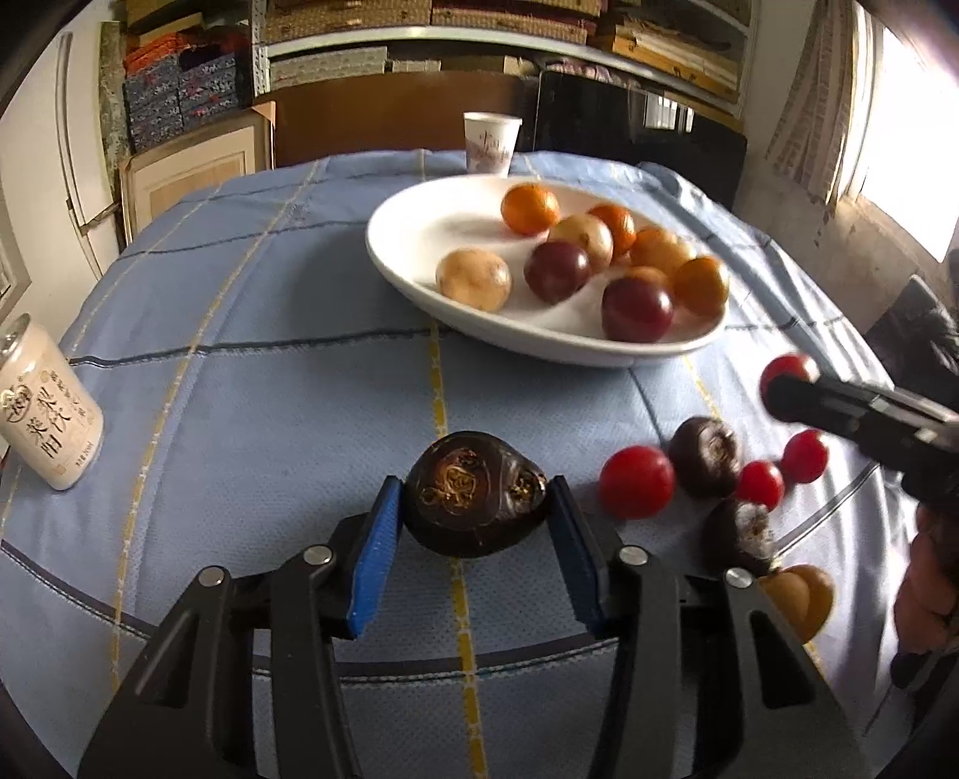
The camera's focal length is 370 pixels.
The physical width of the dark brown wrinkled fruit comes out to 4.3 cm.
From the camera's viewpoint, the closer of the dark brown wrinkled fruit and the paper cup is the dark brown wrinkled fruit.
The real-world distance between the paper cup @ (490, 143) and the red tomato @ (636, 482) is approximately 41.6 cm.
A string stretched from the white plate @ (419, 228) to the dark brown wrinkled fruit @ (473, 497) would measure 22.2 cm.
Seen from the camera, of the white plate and the red tomato the further one is the white plate.
